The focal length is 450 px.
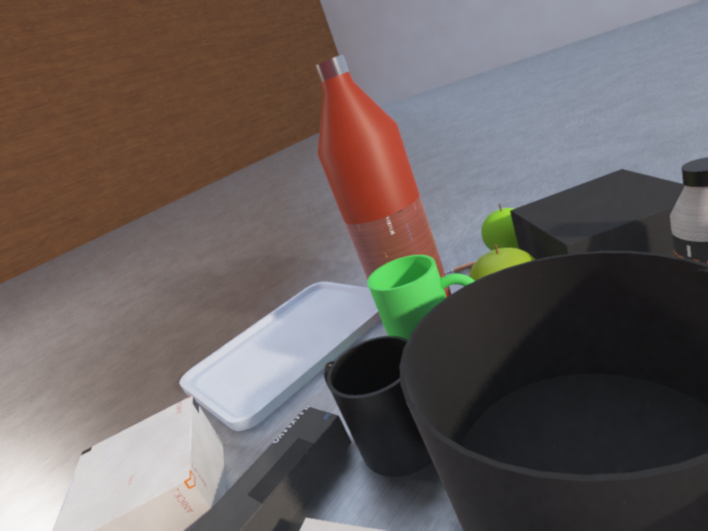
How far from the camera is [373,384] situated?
40.6 centimetres

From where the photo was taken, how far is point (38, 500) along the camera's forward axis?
0.502 metres

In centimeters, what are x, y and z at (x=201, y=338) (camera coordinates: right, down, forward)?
(-25.7, 12.3, 75.1)

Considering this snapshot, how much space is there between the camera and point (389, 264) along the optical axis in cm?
45.0

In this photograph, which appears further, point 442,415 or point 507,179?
point 507,179

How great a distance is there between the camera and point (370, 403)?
1.071 feet

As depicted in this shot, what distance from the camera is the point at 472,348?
1.184ft

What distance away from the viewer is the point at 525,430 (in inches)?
13.60

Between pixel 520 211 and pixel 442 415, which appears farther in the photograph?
pixel 520 211

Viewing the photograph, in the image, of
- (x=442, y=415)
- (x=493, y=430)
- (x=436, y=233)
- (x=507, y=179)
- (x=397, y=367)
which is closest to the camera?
(x=442, y=415)

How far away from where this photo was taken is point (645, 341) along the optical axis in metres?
0.331

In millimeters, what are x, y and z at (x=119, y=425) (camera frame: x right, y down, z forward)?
(-308, 210, 588)

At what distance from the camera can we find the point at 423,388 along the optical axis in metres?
0.313

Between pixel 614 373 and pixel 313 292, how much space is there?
0.477 metres

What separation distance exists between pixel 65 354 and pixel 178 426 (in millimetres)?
692

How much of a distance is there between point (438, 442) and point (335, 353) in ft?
1.069

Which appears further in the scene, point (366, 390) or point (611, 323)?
point (366, 390)

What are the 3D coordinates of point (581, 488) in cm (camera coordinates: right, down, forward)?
(9.1, 8.9, 17.9)

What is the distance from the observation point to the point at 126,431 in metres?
0.432

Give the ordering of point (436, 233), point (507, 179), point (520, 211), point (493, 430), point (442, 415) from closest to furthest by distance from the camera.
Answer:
point (442, 415)
point (493, 430)
point (520, 211)
point (436, 233)
point (507, 179)

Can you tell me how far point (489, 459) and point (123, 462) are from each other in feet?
1.086

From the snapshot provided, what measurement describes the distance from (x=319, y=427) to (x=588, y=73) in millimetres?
1870

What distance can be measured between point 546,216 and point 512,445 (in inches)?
10.62
